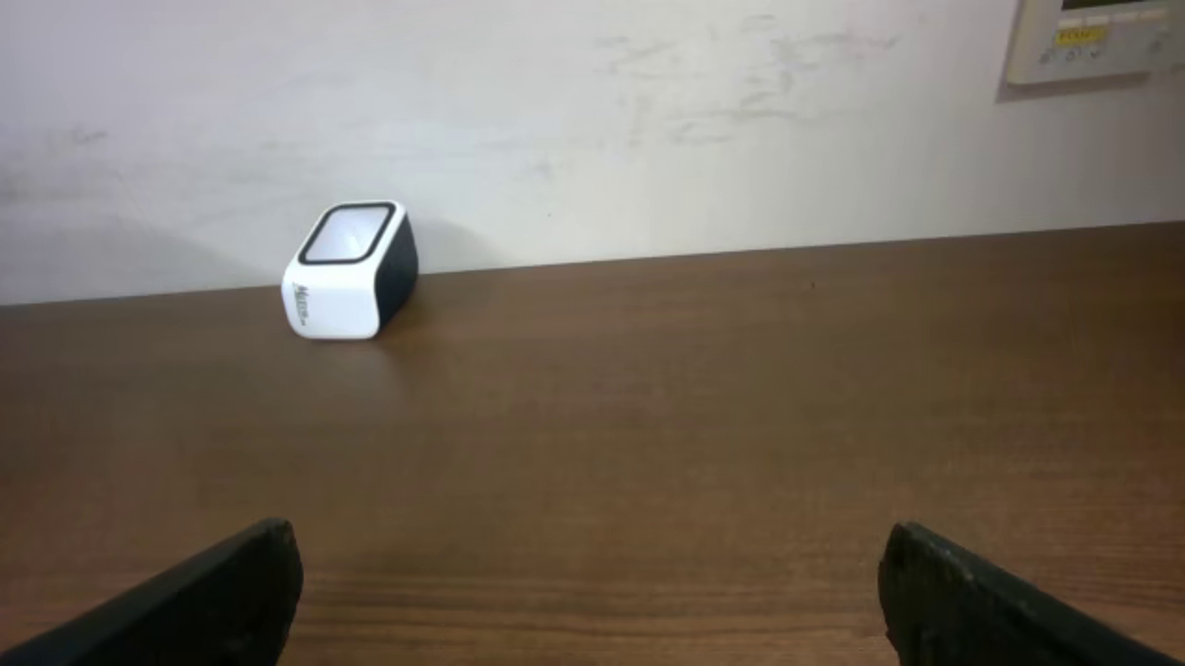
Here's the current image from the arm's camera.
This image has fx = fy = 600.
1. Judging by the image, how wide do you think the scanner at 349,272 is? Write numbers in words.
one hundred seventeen millimetres
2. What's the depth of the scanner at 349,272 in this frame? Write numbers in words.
five hundred nine millimetres
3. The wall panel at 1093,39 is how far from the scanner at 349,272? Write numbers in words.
six hundred sixty-two millimetres
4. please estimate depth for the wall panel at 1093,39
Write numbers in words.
five hundred five millimetres
